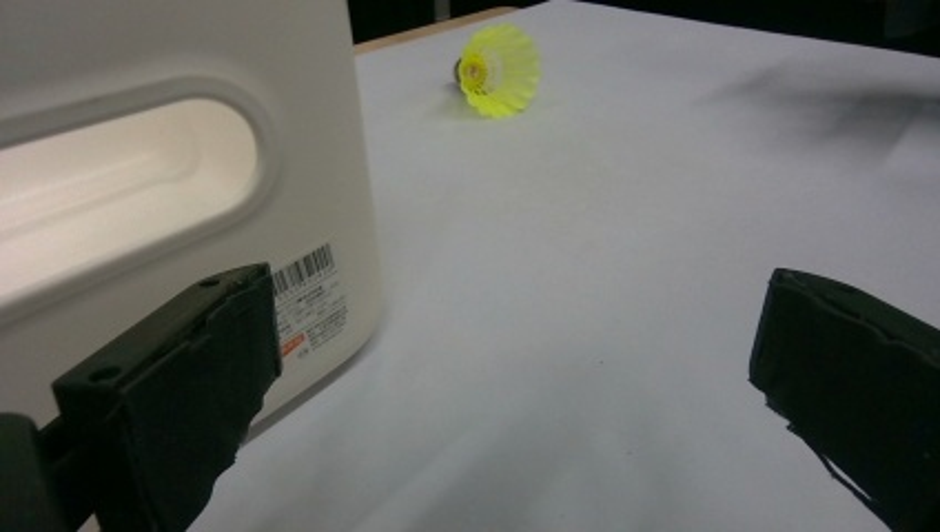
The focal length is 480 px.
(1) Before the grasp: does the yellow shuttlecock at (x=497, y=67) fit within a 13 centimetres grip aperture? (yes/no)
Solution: Yes
